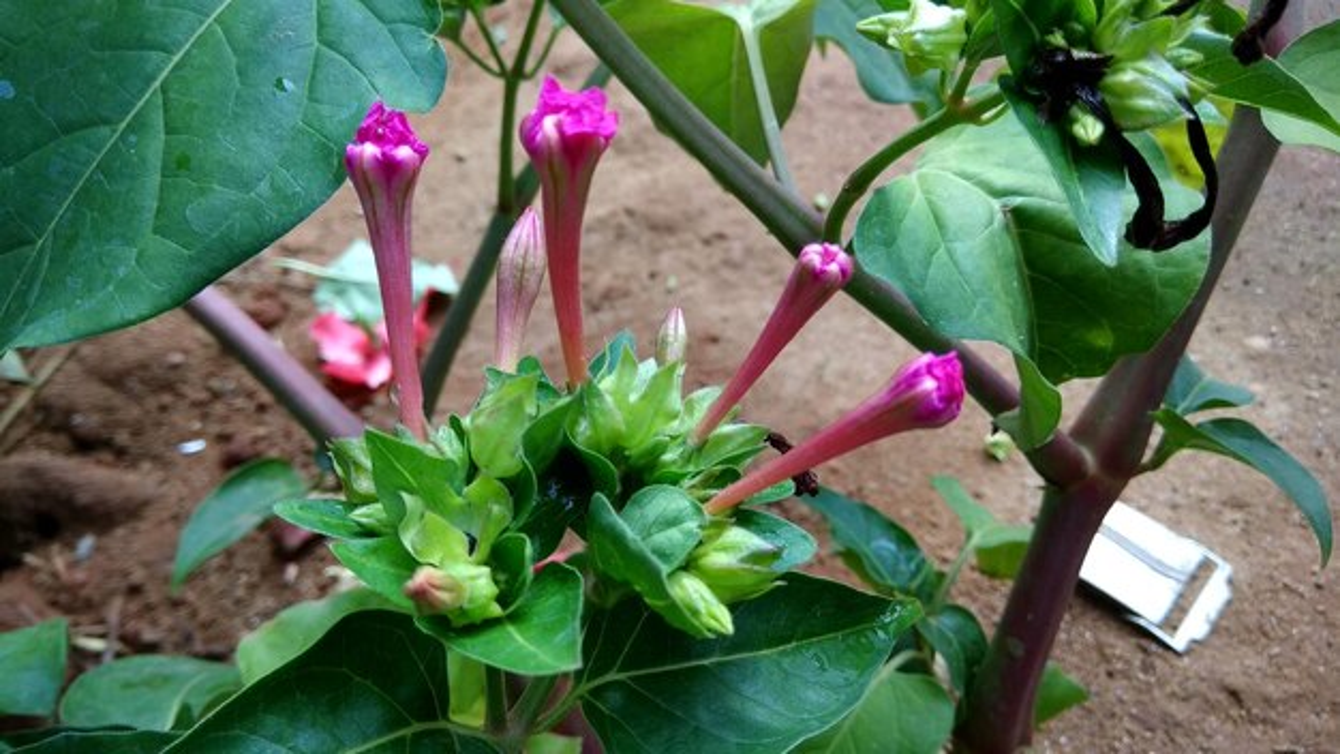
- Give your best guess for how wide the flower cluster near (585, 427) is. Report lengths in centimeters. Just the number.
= 6.4
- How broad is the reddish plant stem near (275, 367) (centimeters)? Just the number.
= 0.6
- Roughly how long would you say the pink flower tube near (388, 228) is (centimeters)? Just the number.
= 3.7
